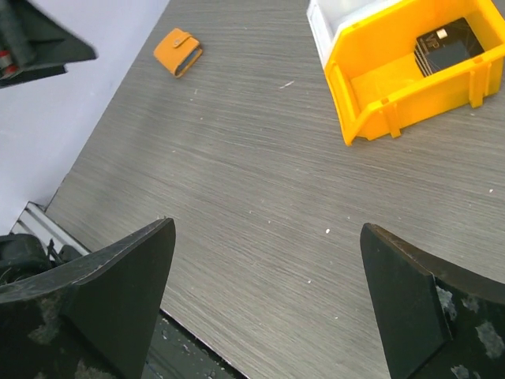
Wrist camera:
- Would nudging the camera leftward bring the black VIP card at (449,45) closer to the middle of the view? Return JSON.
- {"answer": "no"}
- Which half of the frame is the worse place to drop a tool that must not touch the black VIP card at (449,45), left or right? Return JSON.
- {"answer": "right"}
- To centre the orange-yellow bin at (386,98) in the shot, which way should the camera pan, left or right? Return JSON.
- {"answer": "right"}
